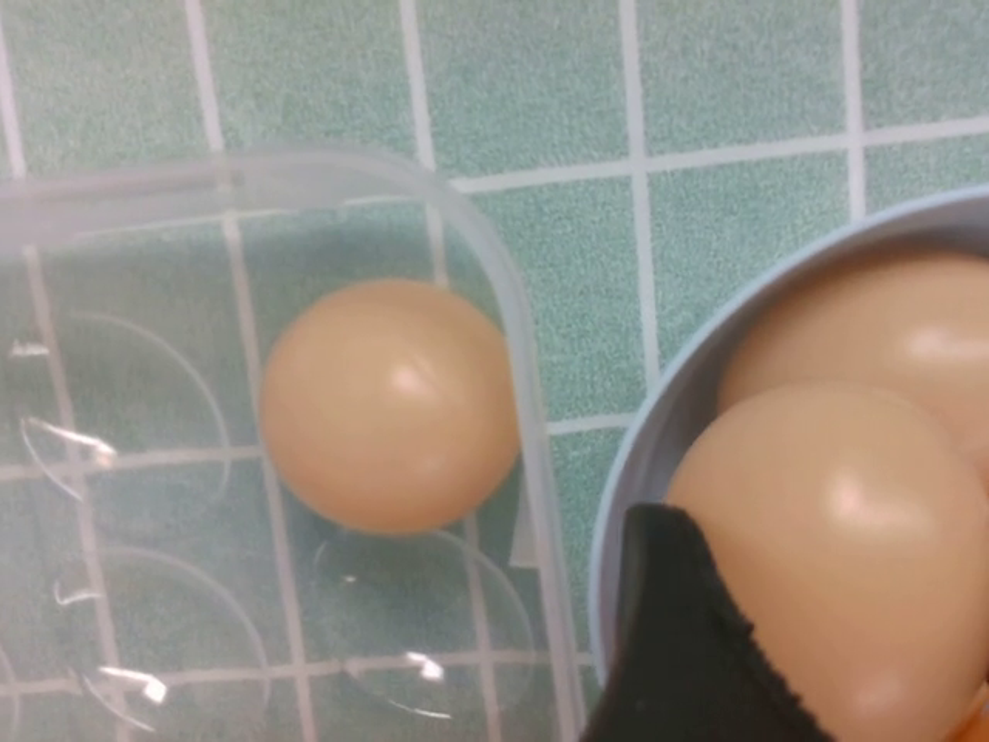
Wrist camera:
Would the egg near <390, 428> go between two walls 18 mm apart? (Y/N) N.
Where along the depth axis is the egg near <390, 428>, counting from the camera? Around 15 cm.
